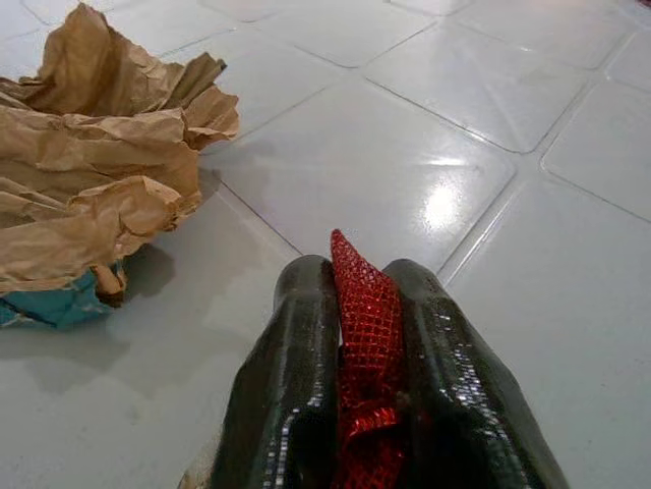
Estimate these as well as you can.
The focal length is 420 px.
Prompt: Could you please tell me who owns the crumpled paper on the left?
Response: Sorry, the photo can't show its owner.

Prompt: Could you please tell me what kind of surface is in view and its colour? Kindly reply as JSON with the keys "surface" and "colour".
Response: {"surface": "tiled floor", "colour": "white"}

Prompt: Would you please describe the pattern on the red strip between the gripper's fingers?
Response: The red strip has a shiny, net-like grid pattern.

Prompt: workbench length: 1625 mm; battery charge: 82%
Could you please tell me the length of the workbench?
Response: The workbench is 1625 mm long.

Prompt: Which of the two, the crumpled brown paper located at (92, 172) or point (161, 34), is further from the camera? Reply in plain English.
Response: The more distant is point (161, 34).

